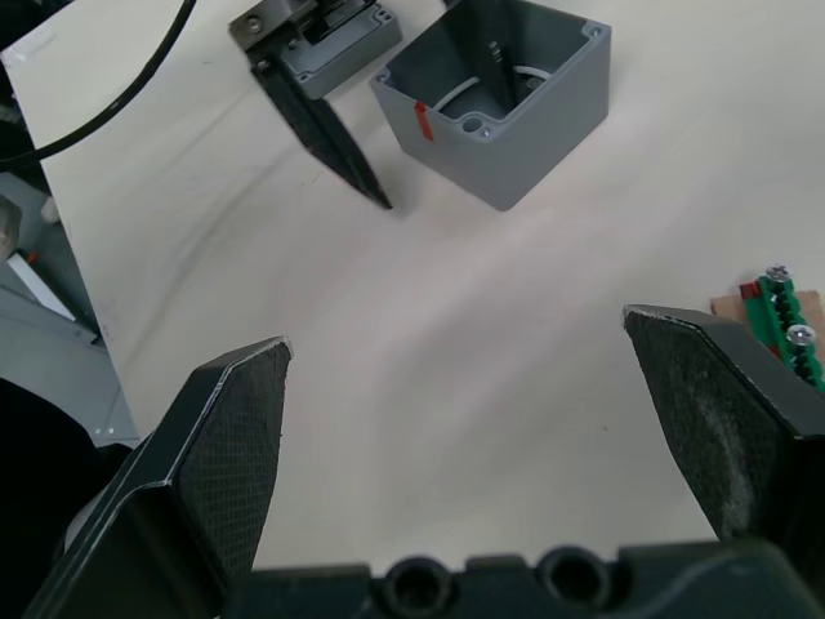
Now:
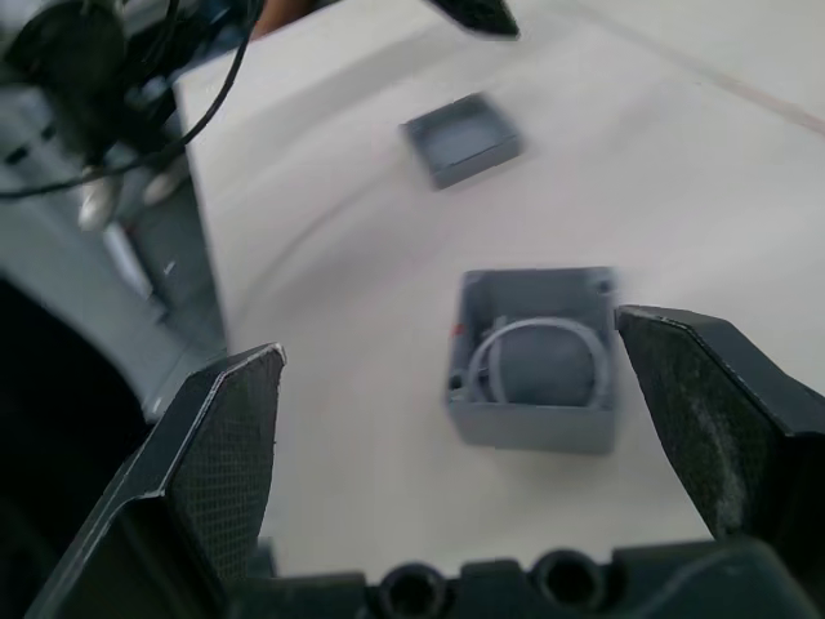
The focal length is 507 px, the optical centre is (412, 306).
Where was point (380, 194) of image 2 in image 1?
[245, 119]
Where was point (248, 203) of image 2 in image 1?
[94, 169]
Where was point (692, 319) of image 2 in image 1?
on the gripper
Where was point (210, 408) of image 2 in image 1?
on the gripper
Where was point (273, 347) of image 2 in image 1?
on the gripper
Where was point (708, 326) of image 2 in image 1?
on the gripper
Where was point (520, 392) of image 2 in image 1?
moved
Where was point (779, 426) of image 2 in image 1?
on the gripper
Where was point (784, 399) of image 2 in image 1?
on the gripper
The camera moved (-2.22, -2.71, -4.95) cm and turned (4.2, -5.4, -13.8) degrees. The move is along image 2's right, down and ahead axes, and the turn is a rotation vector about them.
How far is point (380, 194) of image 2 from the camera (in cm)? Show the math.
In image 1: (245, 119)
Lens distortion: small
With the camera's turn undone = (245, 119) rotated by (-4.2, 5.4, 13.8) degrees = (342, 136)
Parallax in y = 136 - 194 = -58 px
Pixels from centre = 136 - 306 = -170 px
Depth = (focal length * move down - pixels from centre * move ahead) / parallax = (507 * (-2.71) - (-170) * (-4.95)) / (-58) = (-1373.97 - 841.5) / (-58) = -2215.47 / (-58) = 38.2 cm
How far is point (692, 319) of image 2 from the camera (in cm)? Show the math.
In image 1: it moves with the camera, so can't triangulate
Estimated depth ≈ 8.2 cm
